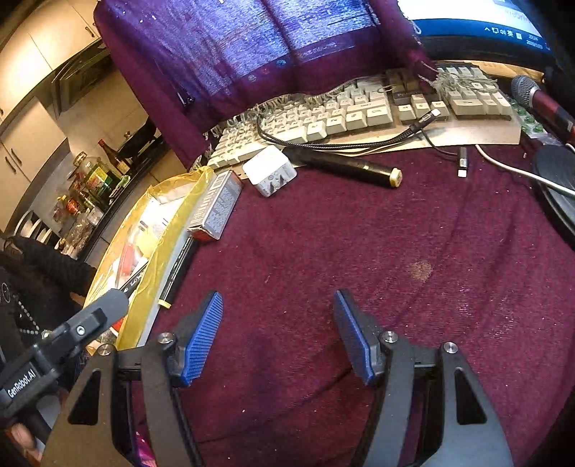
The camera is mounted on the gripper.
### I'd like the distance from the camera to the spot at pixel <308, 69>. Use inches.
8.2 in

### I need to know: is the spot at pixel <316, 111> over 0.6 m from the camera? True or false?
false

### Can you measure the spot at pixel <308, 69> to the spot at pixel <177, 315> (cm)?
30.7 cm

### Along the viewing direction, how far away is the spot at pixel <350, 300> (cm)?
10.1 cm

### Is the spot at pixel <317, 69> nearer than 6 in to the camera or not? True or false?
false

